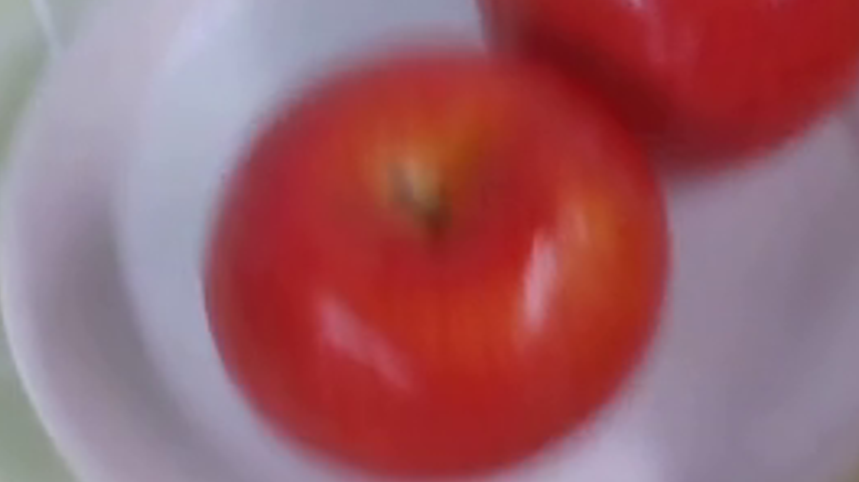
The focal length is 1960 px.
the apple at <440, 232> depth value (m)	0.318
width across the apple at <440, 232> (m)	0.079
